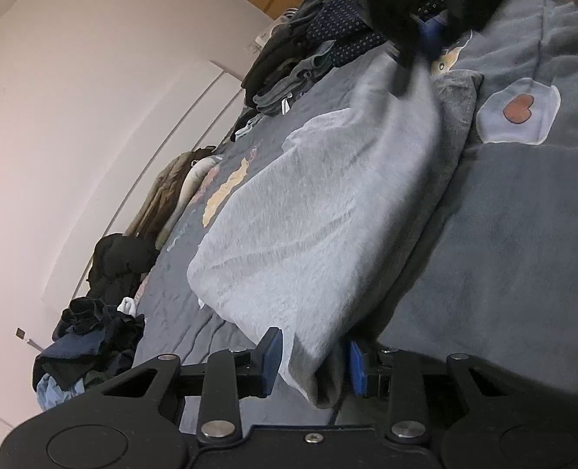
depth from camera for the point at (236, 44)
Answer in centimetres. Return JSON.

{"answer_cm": 177.0}

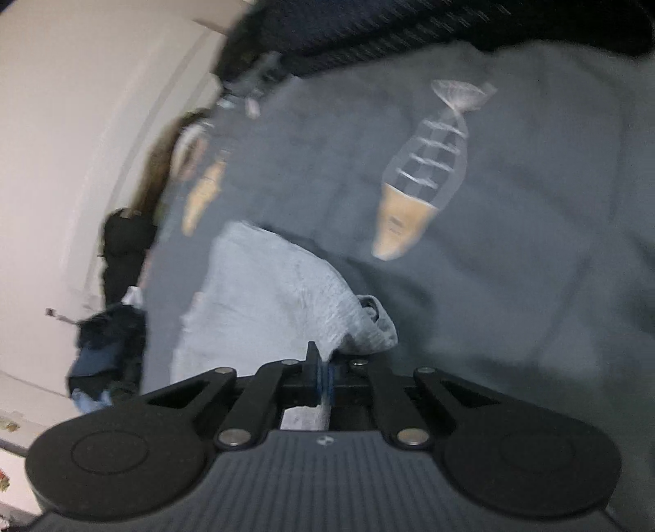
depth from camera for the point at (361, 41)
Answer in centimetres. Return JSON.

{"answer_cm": 23.4}

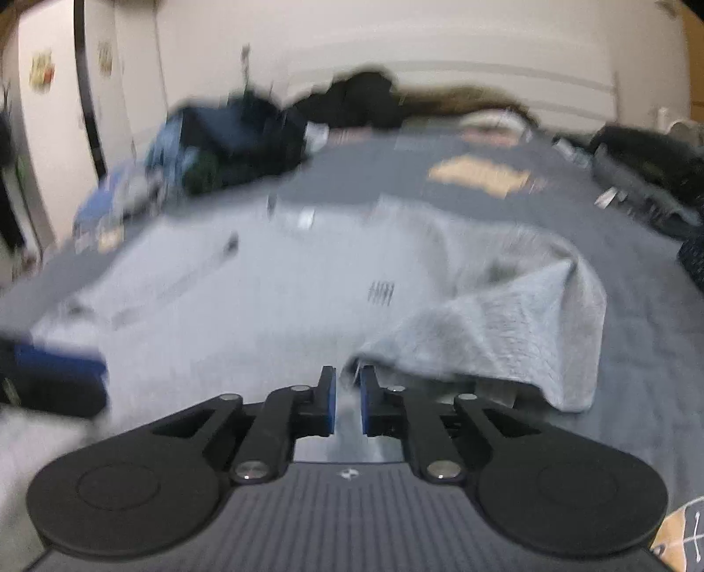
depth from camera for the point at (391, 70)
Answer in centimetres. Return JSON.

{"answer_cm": 130.7}

